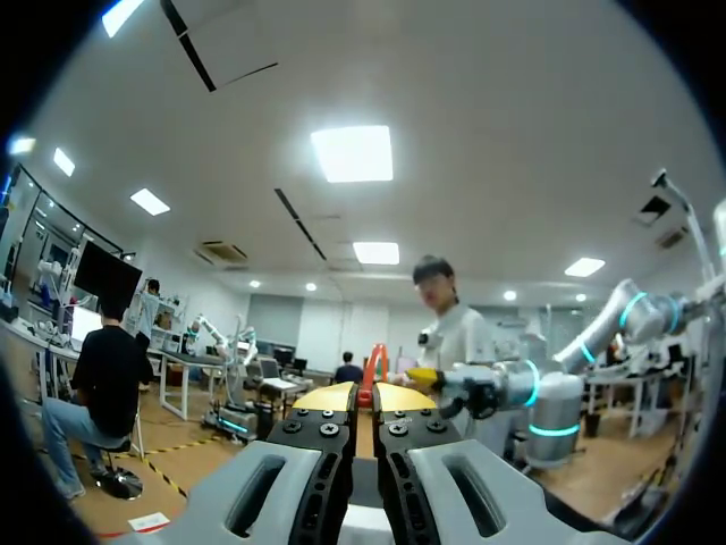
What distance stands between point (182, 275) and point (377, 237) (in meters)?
4.070

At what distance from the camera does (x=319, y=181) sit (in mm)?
2115

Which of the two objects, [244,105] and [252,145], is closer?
[244,105]

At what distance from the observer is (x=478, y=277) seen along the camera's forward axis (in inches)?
155.45

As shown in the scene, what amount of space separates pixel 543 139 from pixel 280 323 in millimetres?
5615

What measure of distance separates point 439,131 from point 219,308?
542.3 cm

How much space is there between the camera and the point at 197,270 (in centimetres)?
427.8

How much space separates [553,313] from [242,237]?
6.494m

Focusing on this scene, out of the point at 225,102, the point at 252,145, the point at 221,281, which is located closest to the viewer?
the point at 225,102

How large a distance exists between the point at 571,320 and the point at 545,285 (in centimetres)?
174.1

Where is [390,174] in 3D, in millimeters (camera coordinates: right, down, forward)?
(188, -892, 1875)

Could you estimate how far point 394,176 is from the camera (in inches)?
78.63

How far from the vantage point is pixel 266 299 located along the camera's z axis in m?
5.435

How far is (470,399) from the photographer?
0.362 meters

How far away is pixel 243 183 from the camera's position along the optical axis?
2.111 metres

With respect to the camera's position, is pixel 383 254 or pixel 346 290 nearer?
pixel 383 254

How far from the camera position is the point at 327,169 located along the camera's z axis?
183.5cm

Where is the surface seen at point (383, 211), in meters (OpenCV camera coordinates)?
(0.168, -0.744, 2.524)

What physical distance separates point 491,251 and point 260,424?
3671 mm

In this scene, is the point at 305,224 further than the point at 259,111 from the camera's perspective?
Yes

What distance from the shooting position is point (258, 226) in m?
2.931

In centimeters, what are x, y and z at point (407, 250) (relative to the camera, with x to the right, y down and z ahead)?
(55.4, -42.6, 333.8)

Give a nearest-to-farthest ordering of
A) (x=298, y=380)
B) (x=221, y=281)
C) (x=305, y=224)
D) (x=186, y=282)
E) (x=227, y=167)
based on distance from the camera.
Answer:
(x=227, y=167), (x=298, y=380), (x=305, y=224), (x=186, y=282), (x=221, y=281)
